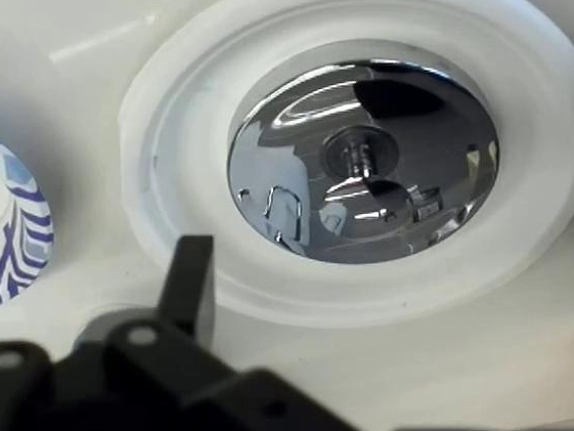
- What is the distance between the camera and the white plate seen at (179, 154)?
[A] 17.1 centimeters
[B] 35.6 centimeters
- B
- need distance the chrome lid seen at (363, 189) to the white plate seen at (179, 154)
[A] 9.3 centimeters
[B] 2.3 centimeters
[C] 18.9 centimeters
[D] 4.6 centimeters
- A
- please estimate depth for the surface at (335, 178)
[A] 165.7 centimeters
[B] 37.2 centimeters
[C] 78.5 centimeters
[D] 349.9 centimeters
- B
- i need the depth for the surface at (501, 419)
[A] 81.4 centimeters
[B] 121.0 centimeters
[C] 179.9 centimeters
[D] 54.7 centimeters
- D
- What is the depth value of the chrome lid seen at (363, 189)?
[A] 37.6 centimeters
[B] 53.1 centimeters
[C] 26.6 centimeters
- A
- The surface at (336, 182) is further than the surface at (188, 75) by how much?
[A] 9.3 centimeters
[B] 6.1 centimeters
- B
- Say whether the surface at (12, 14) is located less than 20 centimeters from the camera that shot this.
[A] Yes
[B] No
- B
